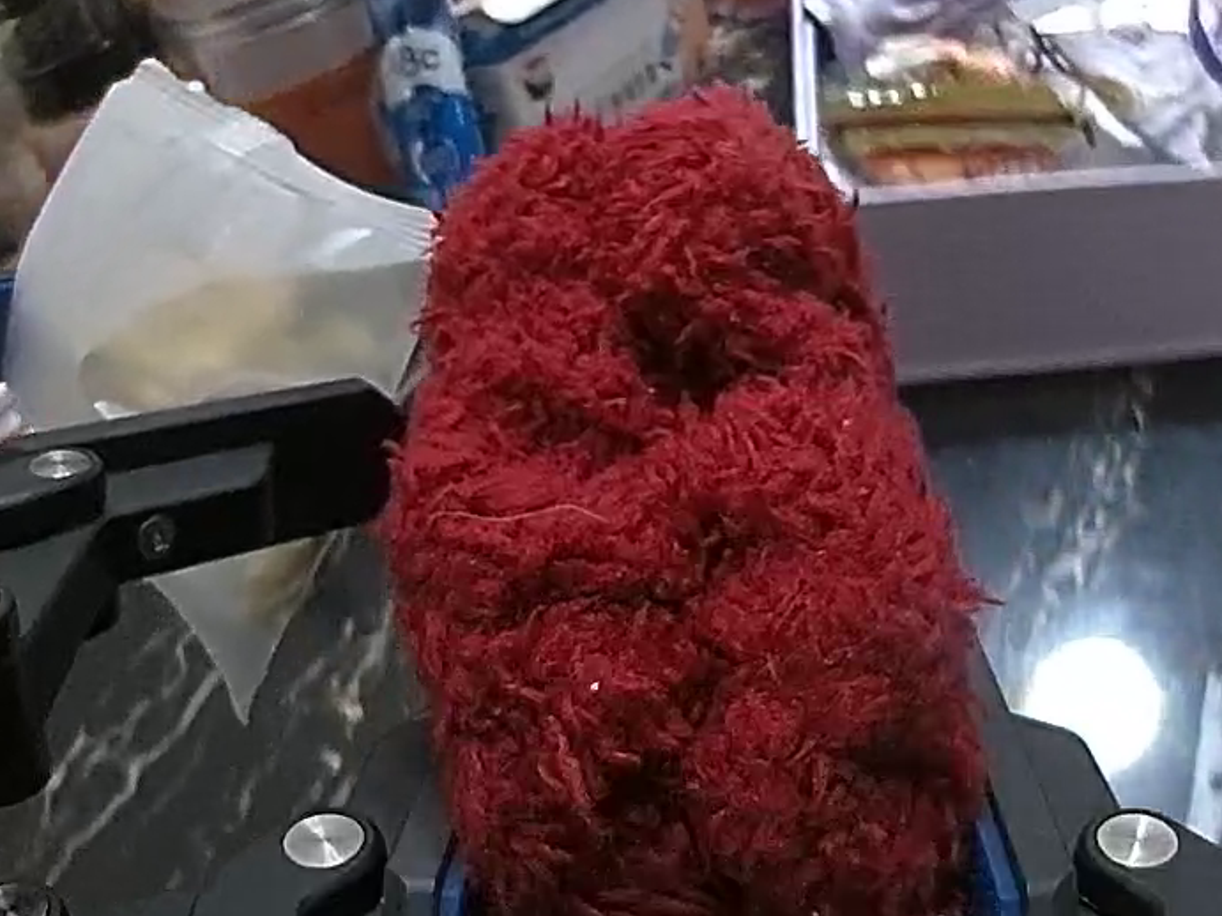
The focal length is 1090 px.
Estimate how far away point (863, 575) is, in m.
0.076
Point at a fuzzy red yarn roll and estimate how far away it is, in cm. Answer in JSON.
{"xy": [688, 600], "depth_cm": 7.8}
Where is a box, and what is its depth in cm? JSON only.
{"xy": [1111, 264], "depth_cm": 26.7}
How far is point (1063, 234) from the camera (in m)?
0.262
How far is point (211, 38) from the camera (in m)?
0.325
